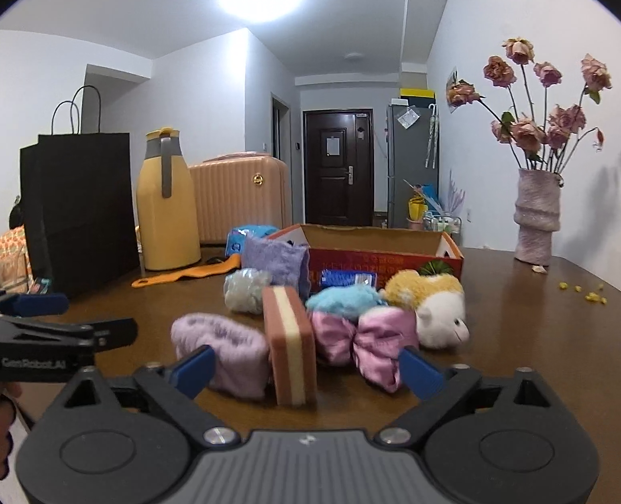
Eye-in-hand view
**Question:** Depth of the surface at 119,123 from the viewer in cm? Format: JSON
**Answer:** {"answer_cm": 310.5}

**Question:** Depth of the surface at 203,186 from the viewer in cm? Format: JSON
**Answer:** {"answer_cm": 75.6}

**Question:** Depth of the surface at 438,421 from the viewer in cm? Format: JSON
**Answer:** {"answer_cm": 5.8}

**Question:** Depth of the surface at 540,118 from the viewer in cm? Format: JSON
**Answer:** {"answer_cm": 78.9}

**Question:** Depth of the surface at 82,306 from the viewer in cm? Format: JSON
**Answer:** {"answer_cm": 40.7}

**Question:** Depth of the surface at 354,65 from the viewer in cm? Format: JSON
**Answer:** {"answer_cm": 379.1}

